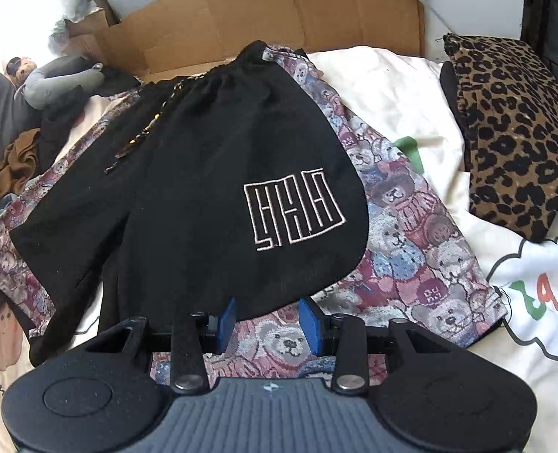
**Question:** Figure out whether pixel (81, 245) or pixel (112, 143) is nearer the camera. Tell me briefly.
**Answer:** Pixel (81, 245).

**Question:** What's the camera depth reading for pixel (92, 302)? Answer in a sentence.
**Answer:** It's 261 millimetres away.

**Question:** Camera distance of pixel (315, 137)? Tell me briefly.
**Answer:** 304 millimetres, roughly.

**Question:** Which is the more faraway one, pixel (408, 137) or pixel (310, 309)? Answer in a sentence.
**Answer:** My answer is pixel (408, 137).

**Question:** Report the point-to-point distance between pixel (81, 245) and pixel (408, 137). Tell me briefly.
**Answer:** Estimated: 413 millimetres.

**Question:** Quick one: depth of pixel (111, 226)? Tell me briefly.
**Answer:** Approximately 290 millimetres.

